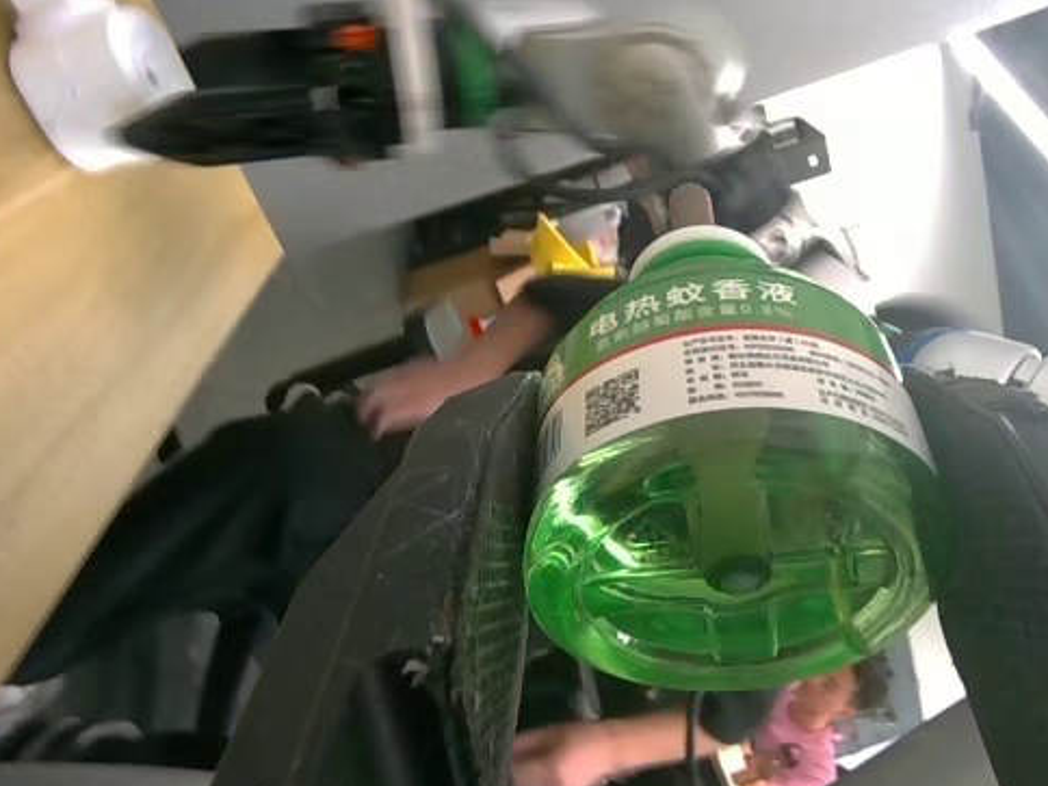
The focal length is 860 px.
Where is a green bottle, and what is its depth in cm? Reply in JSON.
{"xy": [741, 473], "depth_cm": 7.6}
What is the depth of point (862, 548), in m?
0.081
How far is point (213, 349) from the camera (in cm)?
38.6
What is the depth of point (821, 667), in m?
0.093
